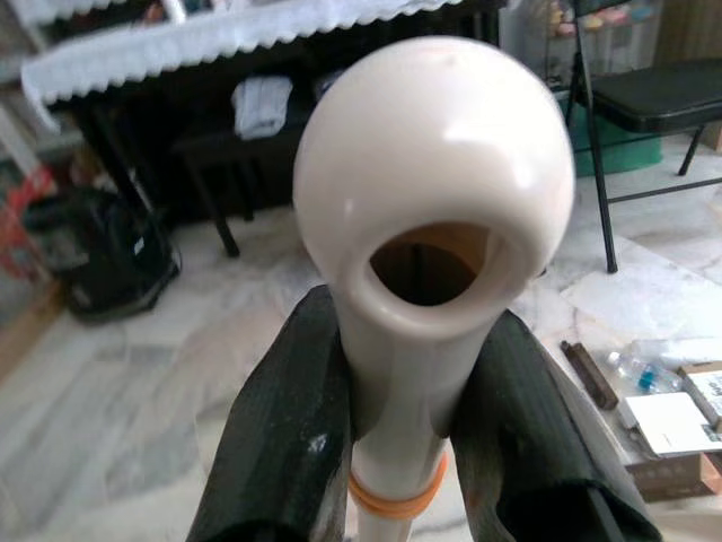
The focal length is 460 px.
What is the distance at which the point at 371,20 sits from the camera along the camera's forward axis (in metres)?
1.229

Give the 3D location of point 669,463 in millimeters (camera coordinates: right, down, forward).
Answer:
(480, 313, 731)

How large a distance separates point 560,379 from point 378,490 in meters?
0.052

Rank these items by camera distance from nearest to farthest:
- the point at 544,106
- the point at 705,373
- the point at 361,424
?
the point at 544,106, the point at 361,424, the point at 705,373

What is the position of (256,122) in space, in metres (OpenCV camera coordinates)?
(-0.299, -0.391, 1.244)

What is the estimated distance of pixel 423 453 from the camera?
8.7 centimetres

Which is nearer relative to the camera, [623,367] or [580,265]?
[623,367]

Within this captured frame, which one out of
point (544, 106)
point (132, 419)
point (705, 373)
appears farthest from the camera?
point (132, 419)

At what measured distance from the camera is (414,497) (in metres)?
0.102

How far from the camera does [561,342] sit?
1.003 m

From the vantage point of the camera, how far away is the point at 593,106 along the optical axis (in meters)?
1.129

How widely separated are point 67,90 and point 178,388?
0.914 meters

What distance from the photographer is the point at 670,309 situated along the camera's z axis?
3.333 feet

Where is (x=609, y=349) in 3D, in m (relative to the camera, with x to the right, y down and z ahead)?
(0.508, 0.173, 0.964)

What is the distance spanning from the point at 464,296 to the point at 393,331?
0.035 ft

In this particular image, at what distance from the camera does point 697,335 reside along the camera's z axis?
3.129 ft

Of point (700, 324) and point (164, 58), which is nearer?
point (700, 324)

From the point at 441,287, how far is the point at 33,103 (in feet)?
5.424

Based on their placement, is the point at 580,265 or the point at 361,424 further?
the point at 580,265

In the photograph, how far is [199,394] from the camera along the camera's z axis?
1.102 meters

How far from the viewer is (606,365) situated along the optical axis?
93.0 cm

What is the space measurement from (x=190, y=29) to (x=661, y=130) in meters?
1.179

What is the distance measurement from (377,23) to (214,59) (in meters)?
0.459
